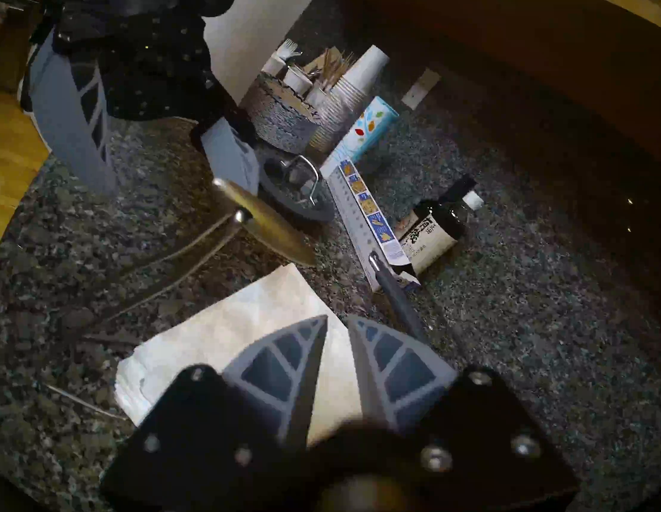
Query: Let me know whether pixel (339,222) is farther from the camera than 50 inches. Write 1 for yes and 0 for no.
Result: 0
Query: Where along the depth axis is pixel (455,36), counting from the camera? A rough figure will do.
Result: It's roughly 25 inches from the lens.
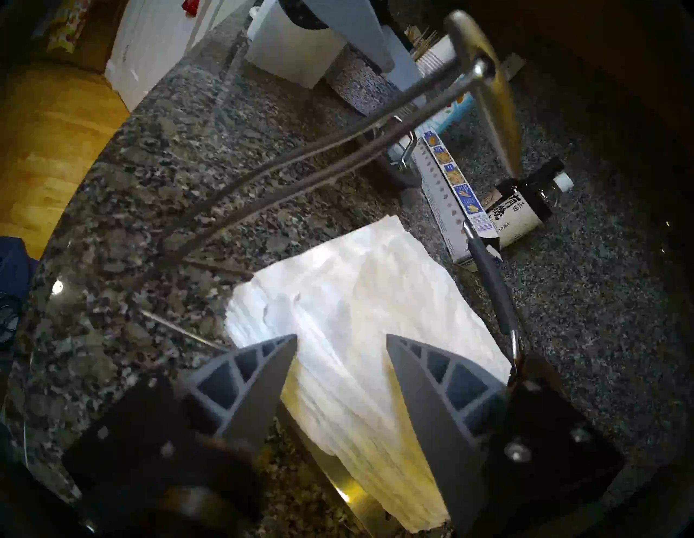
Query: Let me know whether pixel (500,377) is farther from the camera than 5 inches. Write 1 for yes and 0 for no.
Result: 1
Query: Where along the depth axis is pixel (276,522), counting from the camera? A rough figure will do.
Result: It's roughly 4 inches from the lens.
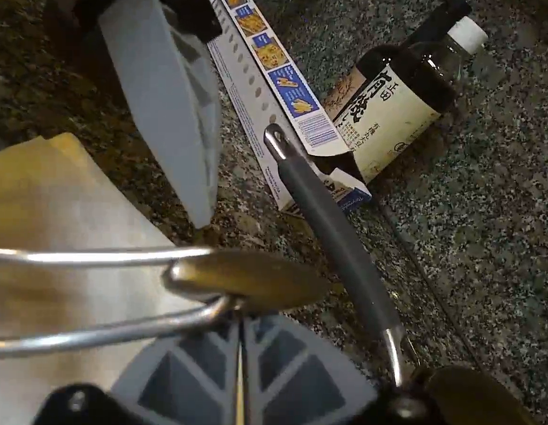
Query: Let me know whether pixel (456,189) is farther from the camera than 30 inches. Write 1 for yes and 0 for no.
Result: 0
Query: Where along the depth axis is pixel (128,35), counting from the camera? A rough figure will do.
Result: It's roughly 6 inches from the lens.
